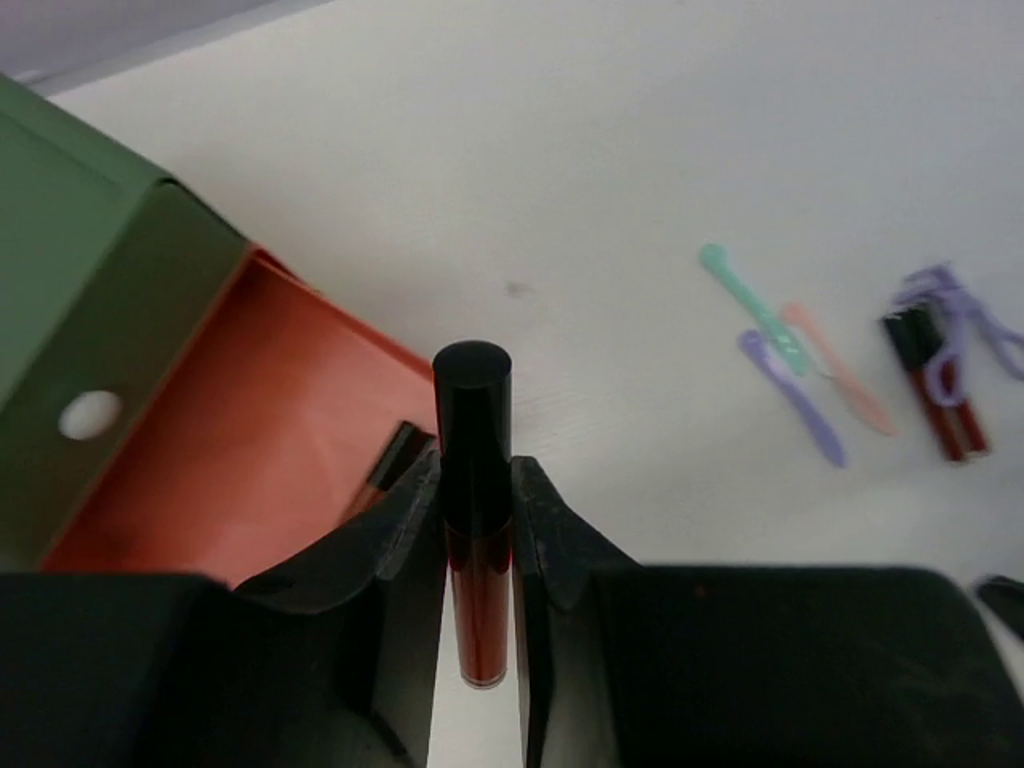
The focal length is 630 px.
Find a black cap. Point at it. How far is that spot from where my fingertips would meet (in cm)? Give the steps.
Where the fingertips would meet: pixel (482, 465), depth: about 14.9 cm
Black cap: pixel (471, 368), depth: about 11.4 cm
Forward = object depth - fingertip depth = 11.4 - 14.9 = -3.5 cm
Right of the fingertips: about -0.1 cm
Down from the fingertips: about -2.2 cm
Distance = sqrt(forward^2 + right^2 + down^2) = sqrt((-3.5)^2 + (-0.1)^2 + (-2.2)^2) = 4.1 cm
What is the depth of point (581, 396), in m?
0.41
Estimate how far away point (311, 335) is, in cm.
34.7
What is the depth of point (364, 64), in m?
0.45
